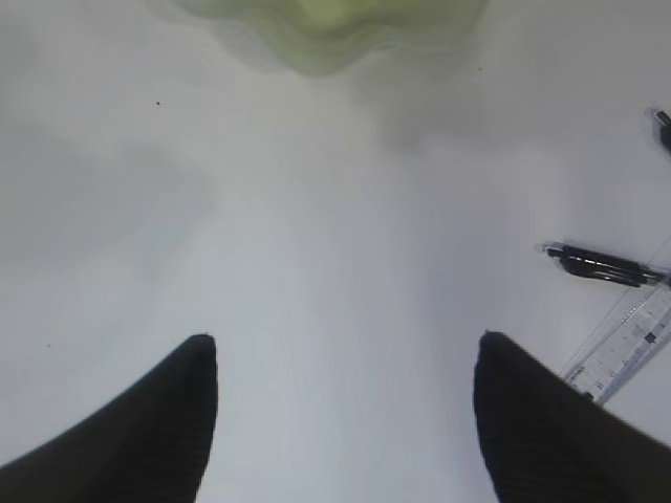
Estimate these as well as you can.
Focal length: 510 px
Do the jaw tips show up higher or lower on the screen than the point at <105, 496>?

higher

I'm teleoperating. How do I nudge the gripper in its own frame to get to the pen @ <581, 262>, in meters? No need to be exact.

right by 0.14, then down by 0.05, then forward by 0.18

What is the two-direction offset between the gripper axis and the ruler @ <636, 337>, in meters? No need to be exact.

right by 0.17, then down by 0.09

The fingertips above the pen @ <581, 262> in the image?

no

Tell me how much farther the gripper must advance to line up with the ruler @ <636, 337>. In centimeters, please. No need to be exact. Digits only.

17

